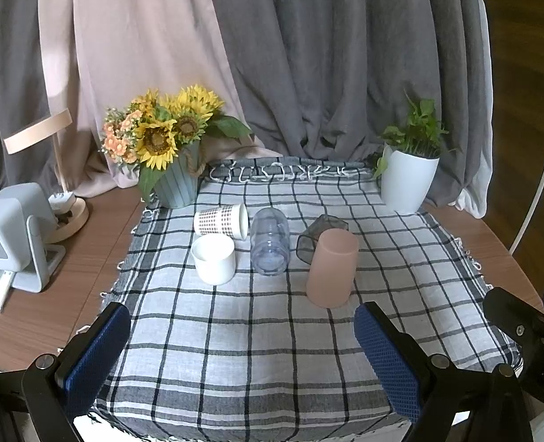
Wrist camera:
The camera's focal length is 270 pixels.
From the camera, how far is the point at <221, 158>? Use millimetres. Just the number.
711
Which is closer to where the photo was taken from, the point at <405, 399> or the point at <464, 212>?
point at <405, 399>
which is deeper the point at <34, 217> or the point at <248, 426>
point at <34, 217>
So how far away from us is the point at <303, 432> in this picture? Use millimetres. Just the number.
253
Has the point at <252, 12> got more than 700 mm of space between it and the camera? Yes or no?
no
how far away is the point at <405, 399> from the point at <303, 432>
Use millimetres. Just the number.
273
